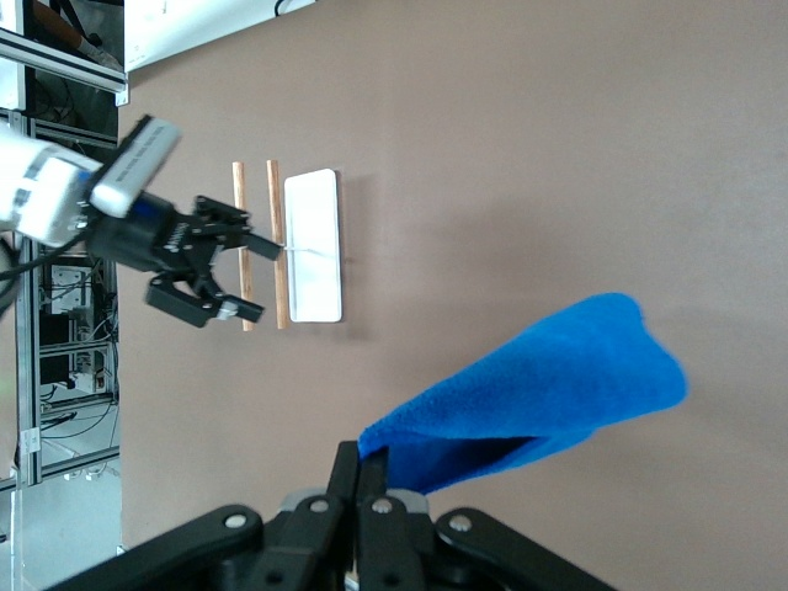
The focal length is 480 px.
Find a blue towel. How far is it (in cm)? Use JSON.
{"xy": [586, 369], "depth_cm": 19.7}
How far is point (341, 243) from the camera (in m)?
0.765
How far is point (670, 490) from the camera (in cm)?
51.2
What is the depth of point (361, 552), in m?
0.099
